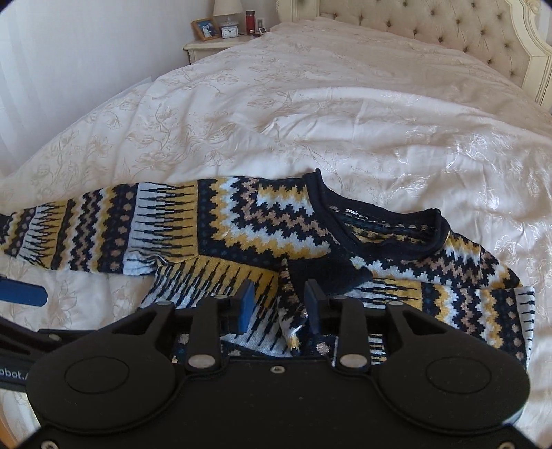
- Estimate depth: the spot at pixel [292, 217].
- 304 mm
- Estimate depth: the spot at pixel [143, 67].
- 1195 mm
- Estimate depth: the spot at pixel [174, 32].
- 1239 mm
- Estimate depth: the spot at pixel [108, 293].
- 243 mm
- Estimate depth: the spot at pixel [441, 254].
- 264 mm
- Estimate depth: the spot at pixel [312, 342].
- 208 mm
